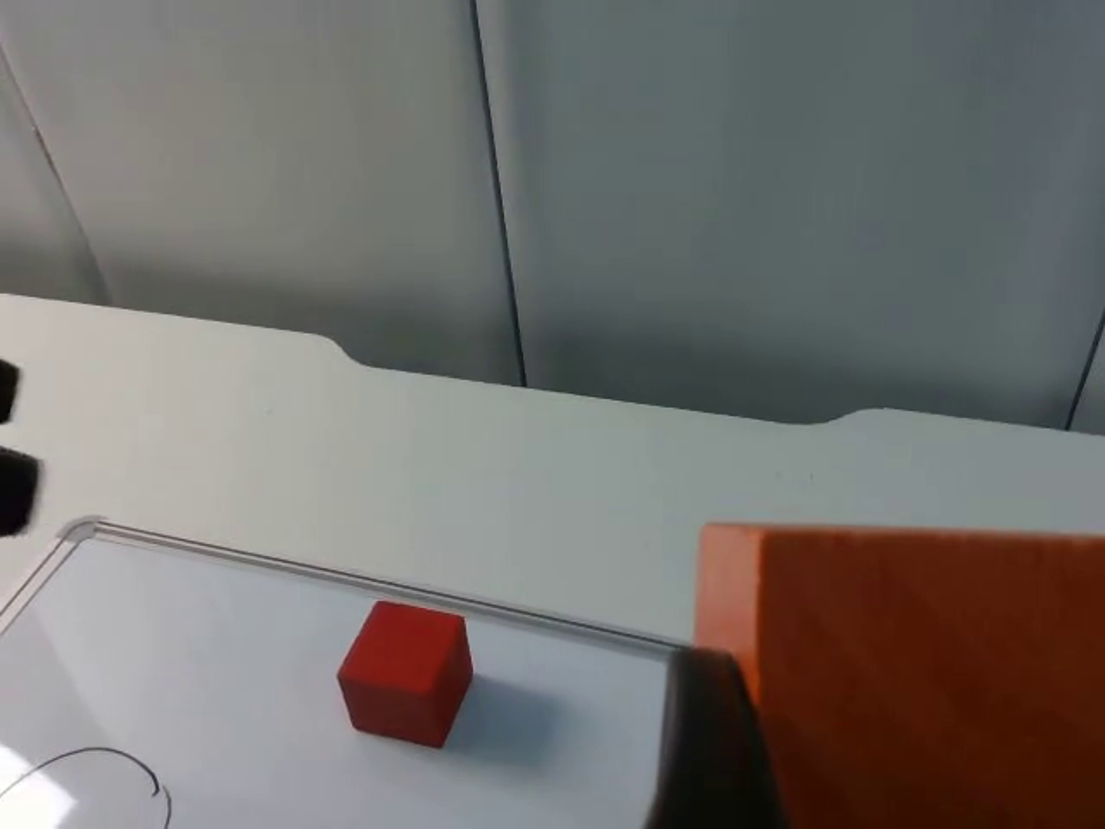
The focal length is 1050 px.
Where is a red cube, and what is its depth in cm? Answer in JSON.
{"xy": [404, 674], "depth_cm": 52.0}
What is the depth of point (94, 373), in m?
0.823
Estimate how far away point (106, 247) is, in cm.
91.4
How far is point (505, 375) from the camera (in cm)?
86.2
